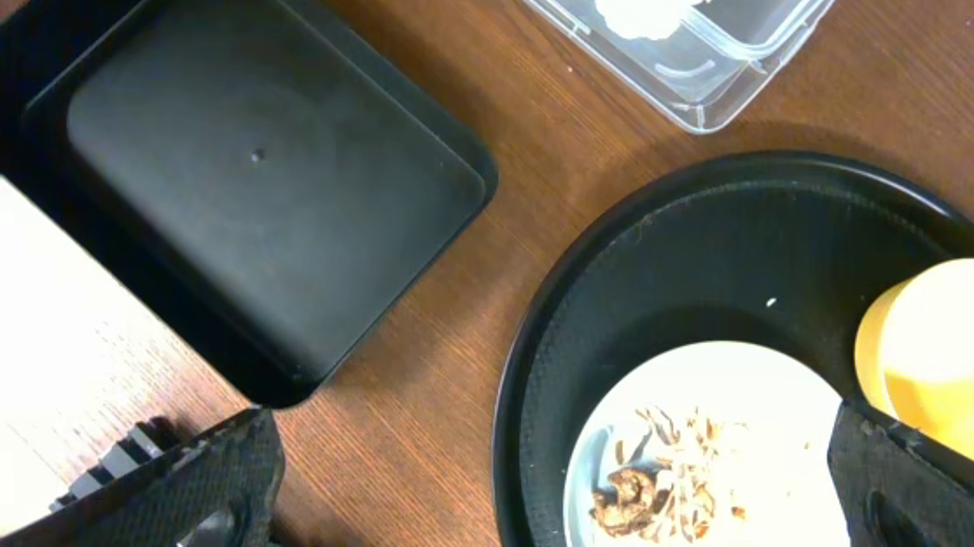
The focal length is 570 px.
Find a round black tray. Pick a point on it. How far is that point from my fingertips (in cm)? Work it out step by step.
Where the fingertips would meet: pixel (555, 434), depth ≈ 9.5 cm
Round black tray: pixel (752, 250), depth ≈ 36.4 cm
Forward = object depth - fingertip depth = 36.4 - 9.5 = 26.9 cm
Right of the fingertips ≈ 12.4 cm
Down from the fingertips ≈ -2.3 cm
Straight-line distance = √(forward² + right² + down²) = √(26.9² + 12.4² + (-2.3)²) = 29.7 cm
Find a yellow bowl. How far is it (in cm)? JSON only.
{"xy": [969, 357], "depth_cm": 35.3}
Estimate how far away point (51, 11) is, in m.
0.32
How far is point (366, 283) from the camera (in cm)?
34.5
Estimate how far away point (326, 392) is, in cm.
33.8
